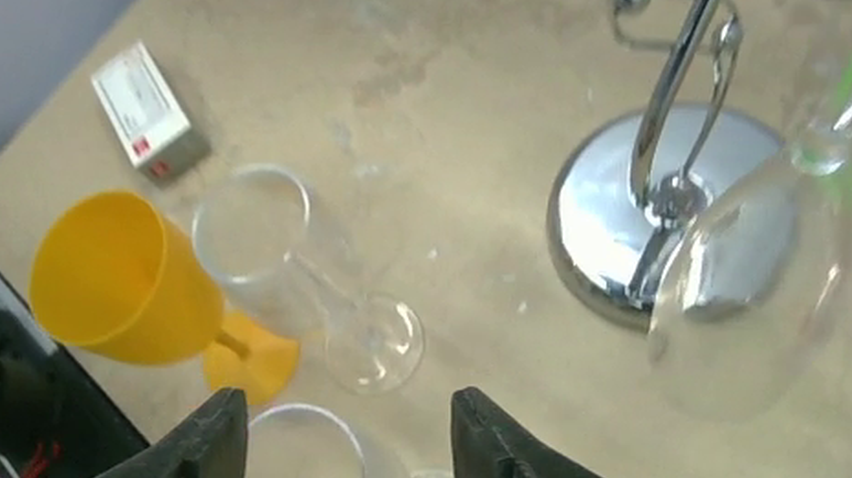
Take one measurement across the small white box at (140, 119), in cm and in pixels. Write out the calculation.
Real size: about 5.6 cm
Opposite edges: (117, 135), (175, 97)
Apparent size = sqrt((175 - 117)^2 + (135 - 97)^2) = 69 px
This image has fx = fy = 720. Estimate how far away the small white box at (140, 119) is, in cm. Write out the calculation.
Distance = focal length * real size / apparent size = 720 * 5.6 / 69 = 58.4 cm
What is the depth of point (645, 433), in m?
0.40
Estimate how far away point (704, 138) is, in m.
0.42
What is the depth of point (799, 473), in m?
0.37
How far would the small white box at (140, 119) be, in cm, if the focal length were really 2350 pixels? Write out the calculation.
Distance = focal length * real size / apparent size = 2350 * 5.6 / 69 = 190.7 cm
